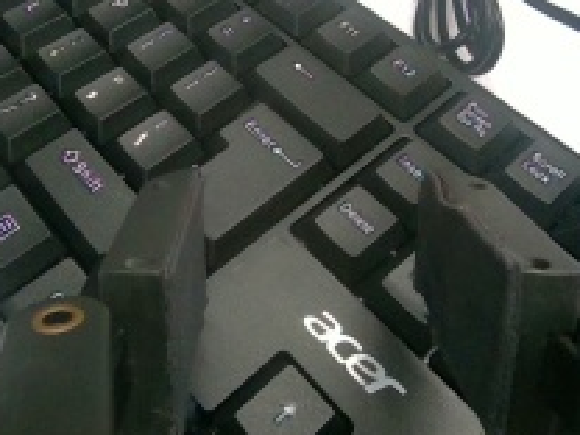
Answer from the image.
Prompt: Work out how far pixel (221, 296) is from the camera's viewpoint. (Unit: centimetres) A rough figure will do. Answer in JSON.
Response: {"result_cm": 12}

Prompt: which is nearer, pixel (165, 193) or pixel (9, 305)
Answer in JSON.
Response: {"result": "pixel (165, 193)"}

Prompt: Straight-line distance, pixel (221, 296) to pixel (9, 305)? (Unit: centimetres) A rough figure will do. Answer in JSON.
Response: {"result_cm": 4}

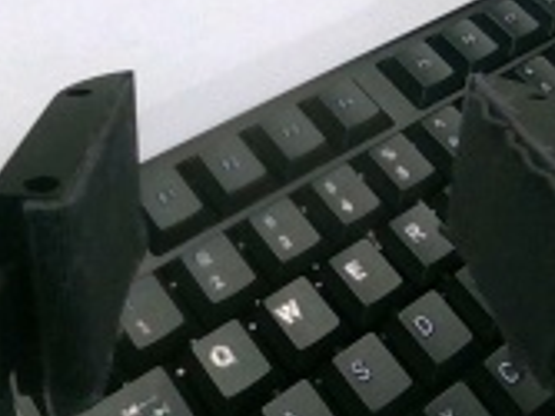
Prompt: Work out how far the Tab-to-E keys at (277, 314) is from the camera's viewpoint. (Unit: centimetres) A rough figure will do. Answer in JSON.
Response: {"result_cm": 16}

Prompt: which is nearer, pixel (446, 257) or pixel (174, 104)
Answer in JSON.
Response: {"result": "pixel (446, 257)"}

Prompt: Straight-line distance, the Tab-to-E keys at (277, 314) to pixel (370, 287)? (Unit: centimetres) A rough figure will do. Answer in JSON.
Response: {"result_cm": 2}

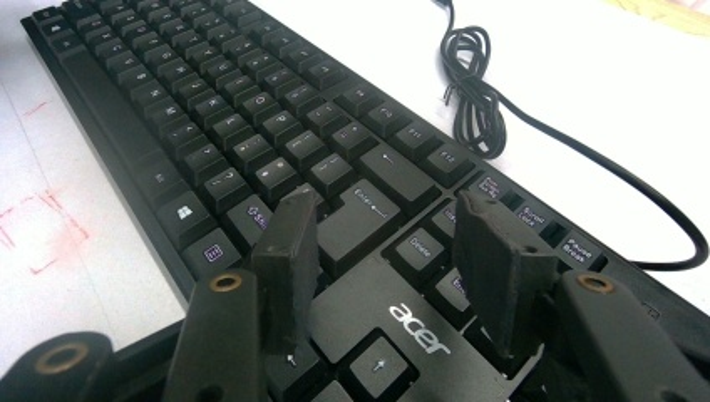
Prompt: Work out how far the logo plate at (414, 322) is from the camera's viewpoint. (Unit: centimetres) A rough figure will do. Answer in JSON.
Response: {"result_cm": 12}

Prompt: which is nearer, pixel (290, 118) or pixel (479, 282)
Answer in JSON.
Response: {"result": "pixel (479, 282)"}

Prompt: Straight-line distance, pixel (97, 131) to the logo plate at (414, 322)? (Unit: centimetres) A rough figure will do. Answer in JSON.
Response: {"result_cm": 17}

